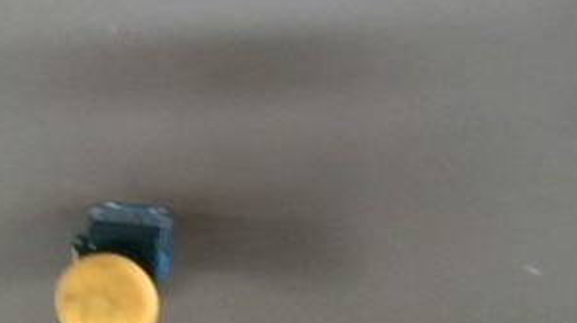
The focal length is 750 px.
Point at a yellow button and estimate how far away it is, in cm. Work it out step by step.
Location: (108, 302)
Edges: (56, 301), (158, 301)
Size in pixels = 158 - 56 = 102 px
True size ≈ 3.9 cm
Distance from the camera = focal length × true size / size in pixels = 750 × 3.9 / 102 = 28.7 cm
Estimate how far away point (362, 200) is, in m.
0.35
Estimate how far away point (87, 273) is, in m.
0.28
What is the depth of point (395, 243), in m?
0.35
